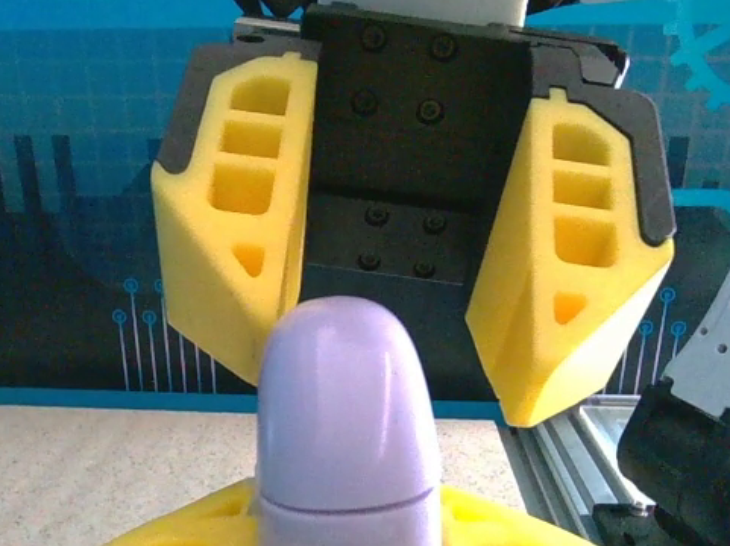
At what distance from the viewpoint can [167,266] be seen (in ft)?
0.345

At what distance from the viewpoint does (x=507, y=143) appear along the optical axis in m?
0.141

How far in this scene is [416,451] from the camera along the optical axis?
61 mm

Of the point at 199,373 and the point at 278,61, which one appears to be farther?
the point at 199,373

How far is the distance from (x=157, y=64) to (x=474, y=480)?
20.60 inches

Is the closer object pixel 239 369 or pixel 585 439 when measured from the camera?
pixel 239 369

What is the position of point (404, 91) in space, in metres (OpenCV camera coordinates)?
(0.009, -0.043, 0.142)

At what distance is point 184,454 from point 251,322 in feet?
1.747

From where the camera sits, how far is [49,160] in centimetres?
64.7

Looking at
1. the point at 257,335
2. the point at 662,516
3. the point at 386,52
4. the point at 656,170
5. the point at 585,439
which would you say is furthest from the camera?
the point at 585,439

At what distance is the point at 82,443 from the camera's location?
57.9 centimetres

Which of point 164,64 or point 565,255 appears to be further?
point 164,64

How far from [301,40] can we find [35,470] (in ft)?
1.809

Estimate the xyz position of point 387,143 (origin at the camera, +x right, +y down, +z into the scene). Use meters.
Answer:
(0.006, -0.032, 0.150)

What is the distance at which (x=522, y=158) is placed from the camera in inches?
4.64

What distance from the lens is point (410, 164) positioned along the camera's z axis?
15.3 cm

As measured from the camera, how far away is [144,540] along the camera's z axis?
6.7 centimetres

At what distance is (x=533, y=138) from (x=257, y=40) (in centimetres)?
6.7

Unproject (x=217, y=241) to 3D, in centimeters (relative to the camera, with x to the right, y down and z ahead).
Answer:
(-2.4, -0.5, 9.4)

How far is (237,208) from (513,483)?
491 millimetres

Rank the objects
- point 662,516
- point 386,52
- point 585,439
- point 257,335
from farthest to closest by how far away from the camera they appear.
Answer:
point 585,439 → point 662,516 → point 386,52 → point 257,335

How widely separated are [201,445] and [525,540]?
0.565 m

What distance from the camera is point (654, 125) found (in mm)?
121
